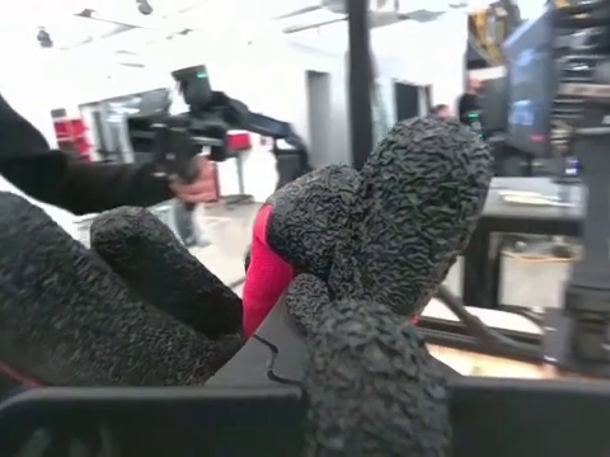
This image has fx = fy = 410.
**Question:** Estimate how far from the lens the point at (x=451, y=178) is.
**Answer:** 77 mm

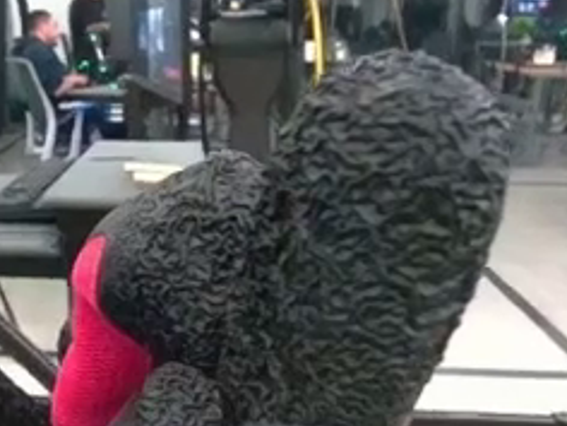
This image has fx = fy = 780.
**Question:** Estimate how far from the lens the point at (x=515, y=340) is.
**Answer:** 3400 mm

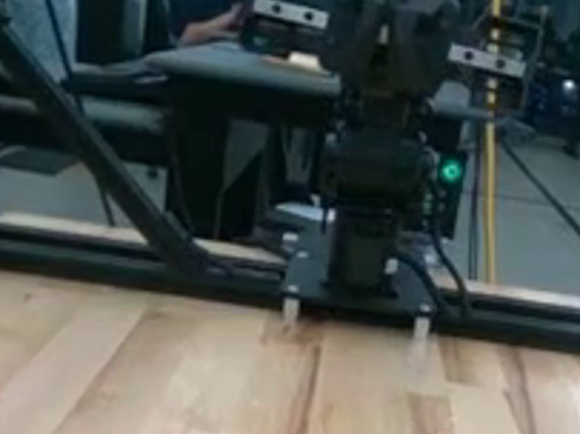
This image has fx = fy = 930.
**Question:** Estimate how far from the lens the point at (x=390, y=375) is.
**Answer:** 647 mm

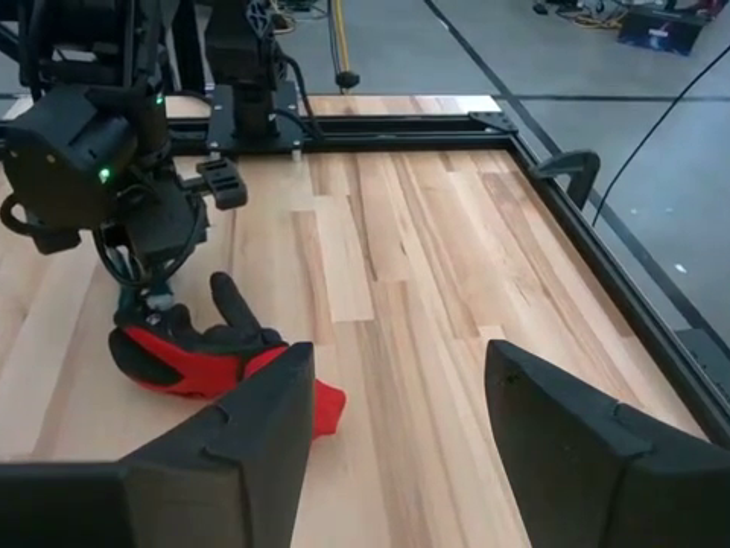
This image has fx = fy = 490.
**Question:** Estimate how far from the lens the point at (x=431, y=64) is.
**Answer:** 3233 mm

